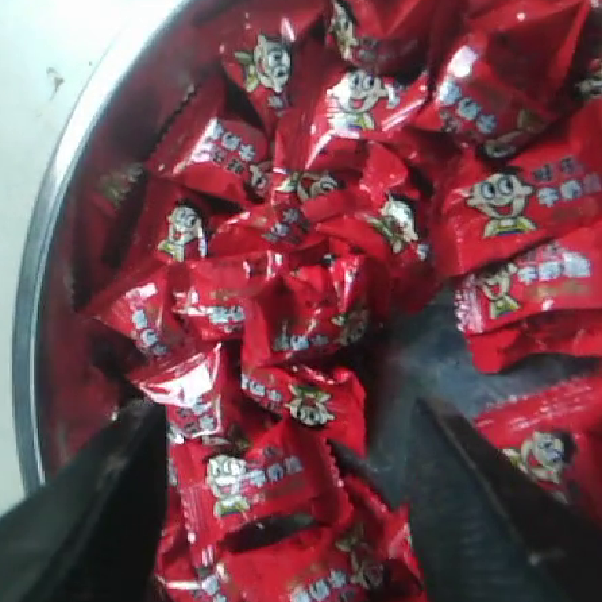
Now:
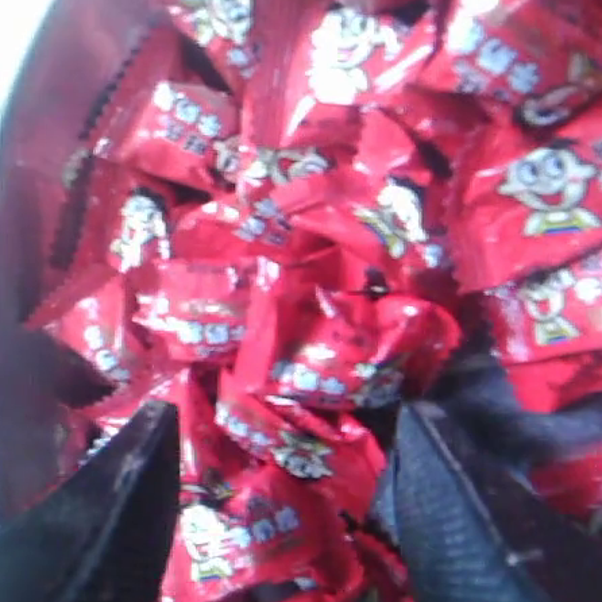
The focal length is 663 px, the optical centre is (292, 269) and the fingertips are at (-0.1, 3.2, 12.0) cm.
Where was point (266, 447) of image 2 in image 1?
[281, 402]
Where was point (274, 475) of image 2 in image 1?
[284, 431]
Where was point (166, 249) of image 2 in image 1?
[204, 248]
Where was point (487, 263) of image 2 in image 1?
[457, 257]
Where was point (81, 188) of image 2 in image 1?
[138, 200]
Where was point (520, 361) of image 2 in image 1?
[477, 332]
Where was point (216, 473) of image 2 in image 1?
[238, 429]
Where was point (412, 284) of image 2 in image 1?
[405, 272]
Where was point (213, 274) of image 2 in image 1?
[233, 267]
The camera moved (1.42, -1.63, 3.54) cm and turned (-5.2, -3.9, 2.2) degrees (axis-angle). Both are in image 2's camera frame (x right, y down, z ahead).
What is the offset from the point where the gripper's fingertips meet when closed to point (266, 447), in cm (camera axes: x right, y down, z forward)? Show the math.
In image 1: (281, 402)
Lens distortion: small
Without the rotation = (281, 402) rotated by (5.2, 3.9, -2.2) degrees = (330, 340)
Shift in y = 340 - 447 = -107 px
Pixels from centre = 340 - 269 = 71 px
Depth = (focal length * move down - pixels from centre * move ahead) / shift = (663 * (-1.63) - 71 * 3.54) / (-107) = (-1080.69 - 251.34) / (-107) = -1332.03 / (-107) = 12.4 cm
Right of the camera = (x - centre x) * depth / focal length = (266 - 292) * 12.4 / 663 = -0.5 cm
Down from the camera = (y - centre y) * depth / focal length = (447 - 269) * 12.4 / 663 = 3.3 cm
From the fingertips = (right, down, depth) - fingertips = (-0.5, 3.3, 12.4) - (-0.1, 3.2, 12.0) = (-0.4, 0.1, 0.4) cm
Is that point where the fingertips would close? yes
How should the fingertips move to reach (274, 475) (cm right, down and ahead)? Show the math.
In image 1: (284, 431)
Lens distortion: small
Without the rotation = (284, 431) rotated by (5.2, 3.9, -2.2) degrees = (334, 368)
Shift in y = 368 - 475 = -107 px
Pixels from centre = 368 - 269 = 99 px
Depth = (focal length * move down - pixels from centre * move ahead) / shift = (663 * (-1.63) - 99 * 3.54) / (-107) = (-1080.69 - 350.46) / (-107) = -1431.15 / (-107) = 13.4 cm
Right of the camera = (x - centre x) * depth / focal length = (274 - 292) * 13.4 / 663 = -0.4 cm
Down from the camera = (y - centre y) * depth / focal length = (475 - 269) * 13.4 / 663 = 4.2 cm
From the fingertips = (right, down, depth) - fingertips = (-0.4, 4.2, 13.4) - (-0.1, 3.2, 12.0) = (-0.3, 1.0, 1.4) cm
Is that point where the fingertips would close? maybe
